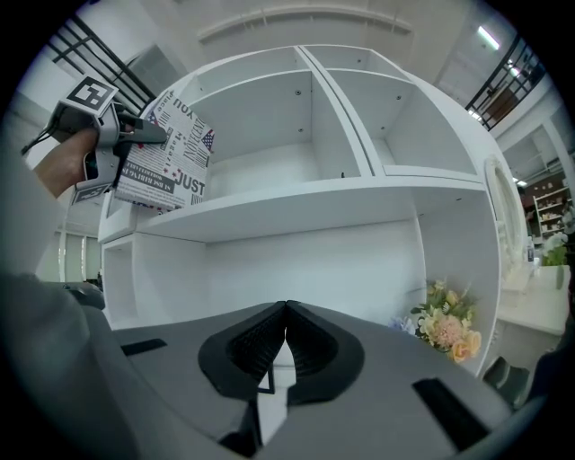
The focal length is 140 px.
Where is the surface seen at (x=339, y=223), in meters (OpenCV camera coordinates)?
(0.124, -0.022, 0.318)

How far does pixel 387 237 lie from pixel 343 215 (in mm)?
219

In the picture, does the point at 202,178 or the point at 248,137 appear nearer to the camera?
the point at 202,178

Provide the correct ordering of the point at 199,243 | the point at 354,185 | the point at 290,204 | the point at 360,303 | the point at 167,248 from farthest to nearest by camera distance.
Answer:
the point at 199,243 > the point at 360,303 > the point at 167,248 > the point at 290,204 > the point at 354,185

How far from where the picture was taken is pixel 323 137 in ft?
0.87

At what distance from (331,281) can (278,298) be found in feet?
0.51

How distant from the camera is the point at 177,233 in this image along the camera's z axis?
0.798 ft

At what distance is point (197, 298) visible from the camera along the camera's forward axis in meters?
0.32

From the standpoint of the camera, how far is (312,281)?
0.36 m

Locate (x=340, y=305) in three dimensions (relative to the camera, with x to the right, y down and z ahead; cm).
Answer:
(14.4, 20.5, 33.6)

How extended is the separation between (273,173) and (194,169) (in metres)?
0.24

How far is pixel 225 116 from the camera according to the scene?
28.9 centimetres

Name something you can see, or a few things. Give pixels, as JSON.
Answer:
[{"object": "book", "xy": [165, 165]}]

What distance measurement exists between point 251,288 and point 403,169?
0.43 m

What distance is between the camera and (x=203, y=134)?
26.8 cm

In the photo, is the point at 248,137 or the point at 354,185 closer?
the point at 354,185

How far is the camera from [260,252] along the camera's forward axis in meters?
0.38

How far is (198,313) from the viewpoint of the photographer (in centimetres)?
30.6
